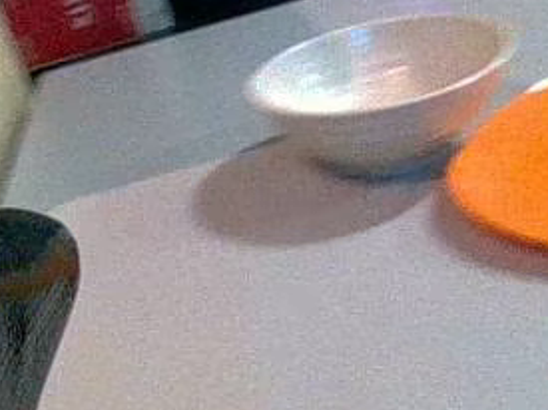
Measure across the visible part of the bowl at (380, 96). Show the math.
Actual span ≈ 12.4 cm
Edges: (276, 121), (503, 68)
Span in the image = √((503 - 276)² + (121 - 68)²) = 233 px
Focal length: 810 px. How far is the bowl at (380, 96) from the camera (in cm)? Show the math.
Depth = focal length · actual span / span in the image = 810 · 12.4 / 233 = 43.1 cm
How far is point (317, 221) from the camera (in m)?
0.451
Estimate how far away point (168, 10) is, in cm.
97.3
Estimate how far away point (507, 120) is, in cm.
47.7
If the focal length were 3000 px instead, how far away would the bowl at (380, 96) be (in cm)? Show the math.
Depth = focal length · actual span / span in the image = 3000 · 12.4 / 233 = 159.7 cm
